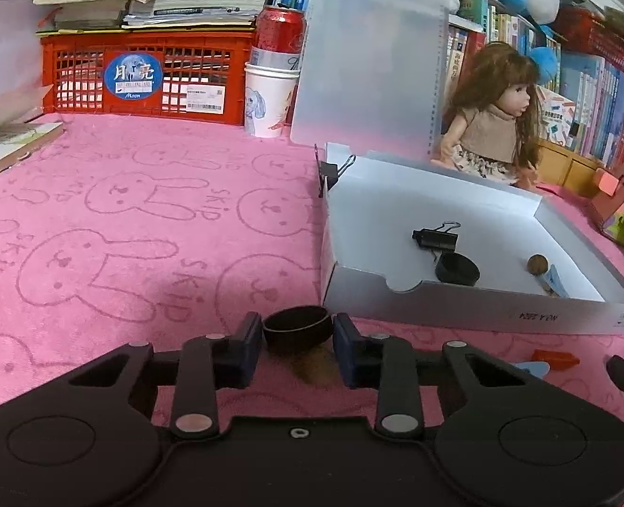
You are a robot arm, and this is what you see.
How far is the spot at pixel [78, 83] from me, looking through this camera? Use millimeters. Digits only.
444
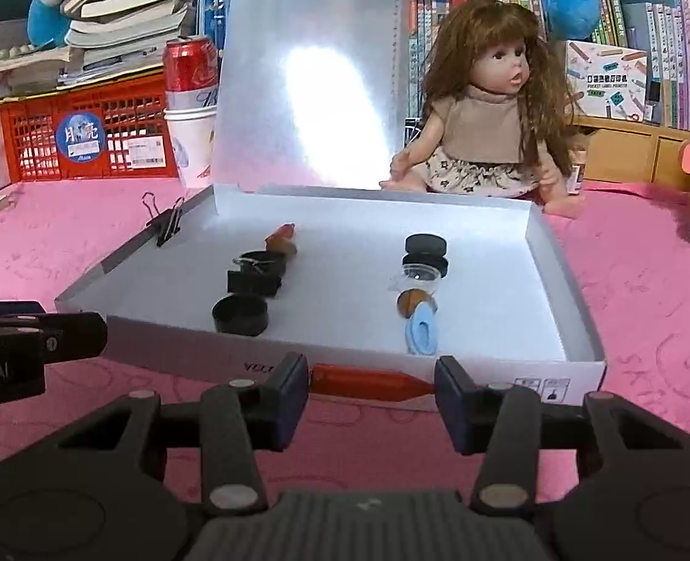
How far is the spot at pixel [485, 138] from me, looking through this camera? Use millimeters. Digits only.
471
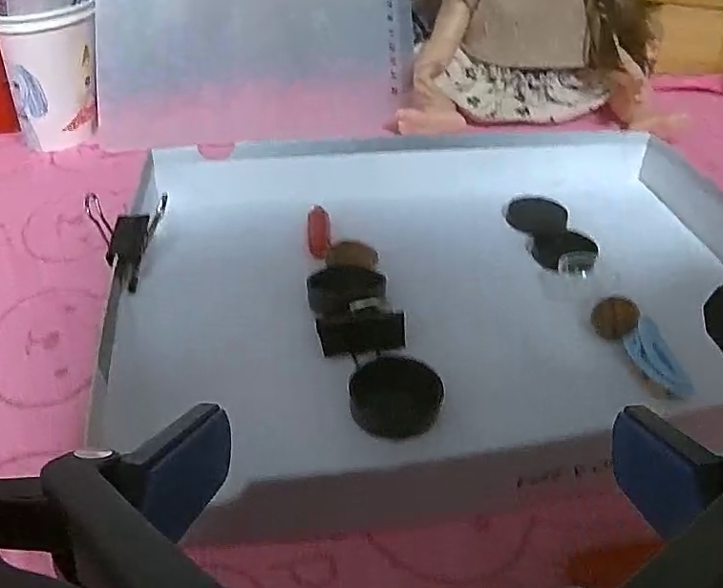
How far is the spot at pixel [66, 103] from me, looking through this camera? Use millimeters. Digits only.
442
